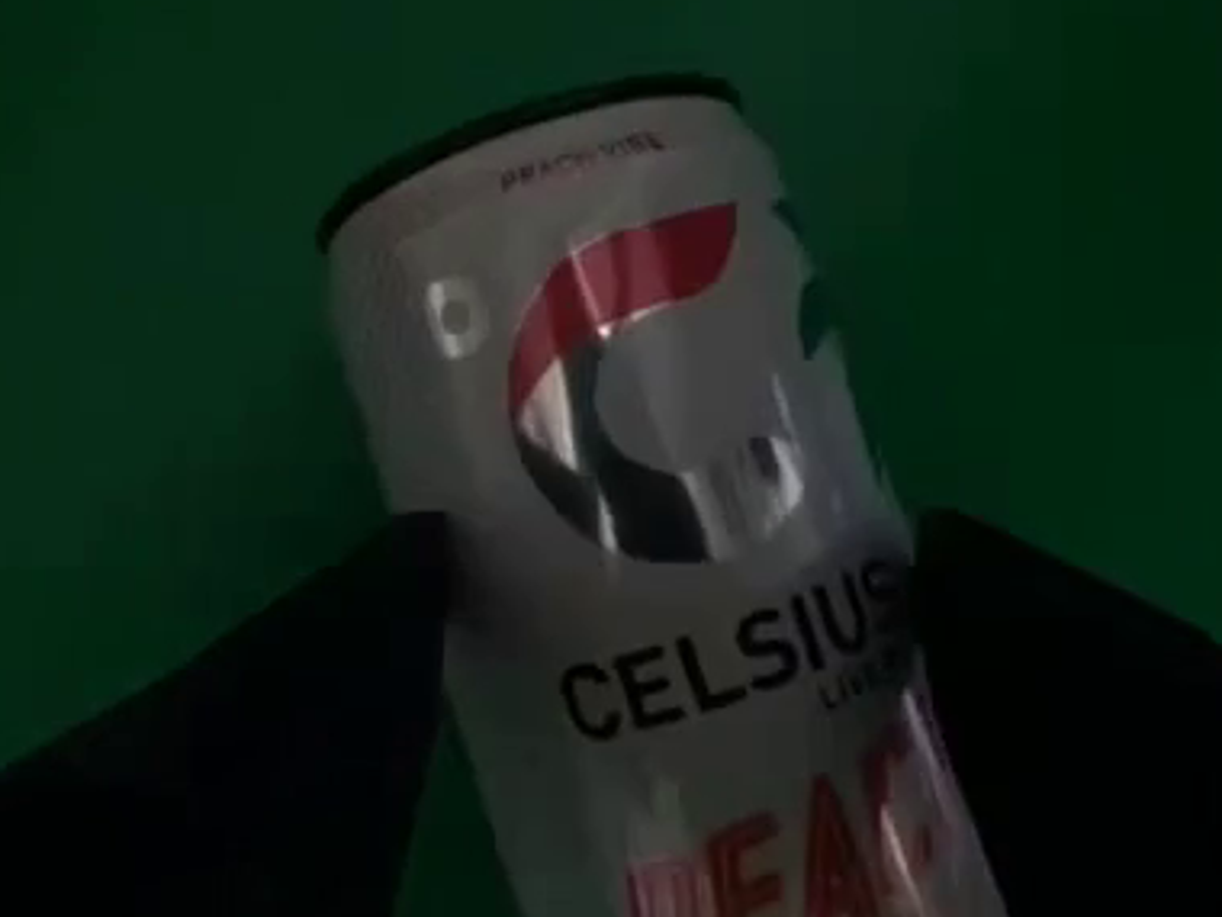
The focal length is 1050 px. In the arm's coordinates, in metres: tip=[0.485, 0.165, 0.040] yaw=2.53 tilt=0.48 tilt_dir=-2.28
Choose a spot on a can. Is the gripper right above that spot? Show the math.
Can: at (647, 503)
Going straight down, the gripper lands at: (654, 555)
Offset right in the image ≈ -0.003 m
Offset up in the image ≈ 0.005 m
Image right, in the arm's axes = (cos(yaw), sin(yaw)) = (cos(2.53), sin(2.53)) = (-0.819, 0.574)
Image up, in the arm's axes = (-sin(yaw), cos(yaw)) = (-0.574, -0.819)
Move = offset right × image right + offset up × image up = -0.003 × (-0.819, 0.574) + 0.005 × (-0.574, -0.819) = (0.000, -0.006) m
Target = tip + move = (0.485, 0.165) + (0.000, -0.006) = (0.485, 0.159) m
Distance to move = √(0.000² + (-0.006)²) = 0.006 m
Lined up (within 0.02 m)? 0.006 < 0.02, so yes
